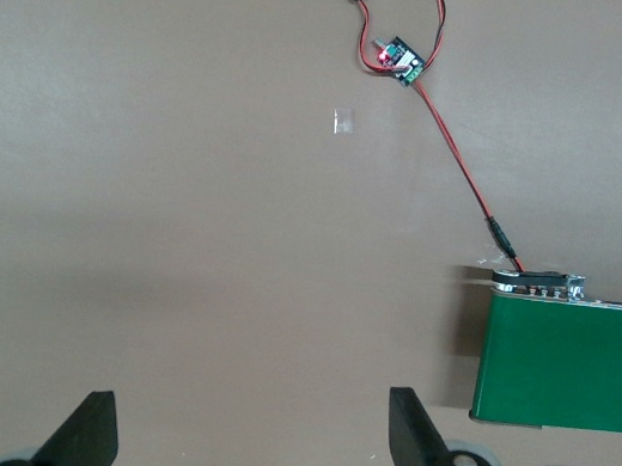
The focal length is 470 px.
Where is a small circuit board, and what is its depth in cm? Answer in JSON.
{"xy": [396, 53], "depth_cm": 53.8}
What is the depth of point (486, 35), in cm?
54.8
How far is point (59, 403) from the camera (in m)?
0.59
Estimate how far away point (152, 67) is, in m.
0.54
